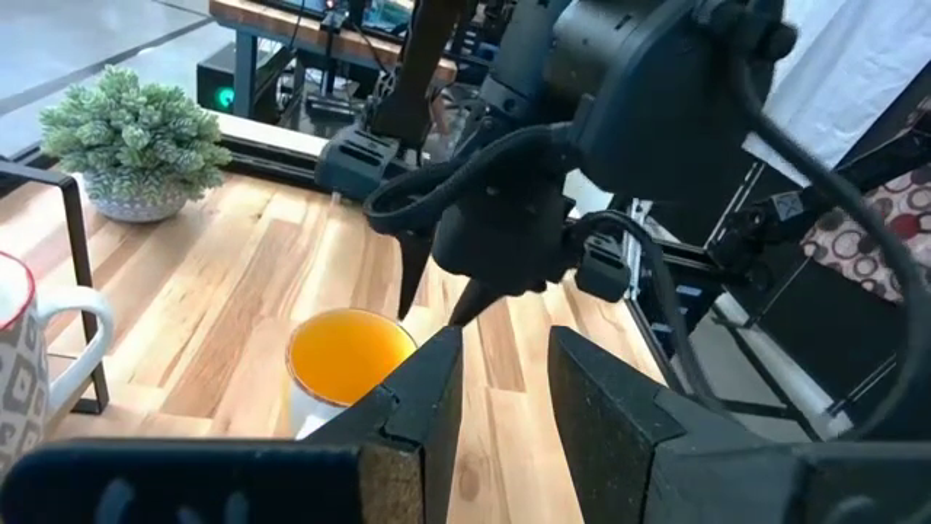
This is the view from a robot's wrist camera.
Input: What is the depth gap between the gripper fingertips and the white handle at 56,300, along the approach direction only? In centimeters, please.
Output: around 10.9 centimeters
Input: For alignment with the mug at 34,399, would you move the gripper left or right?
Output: left
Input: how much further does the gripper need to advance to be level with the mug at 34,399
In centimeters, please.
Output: around 9.5 centimeters
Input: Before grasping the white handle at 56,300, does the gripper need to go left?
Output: yes
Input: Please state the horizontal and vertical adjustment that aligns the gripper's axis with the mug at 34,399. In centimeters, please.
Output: 22.3 centimeters to the left and 8.4 centimeters down
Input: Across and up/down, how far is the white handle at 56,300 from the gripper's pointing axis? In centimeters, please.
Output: 21.1 centimeters to the left and 3.7 centimeters down
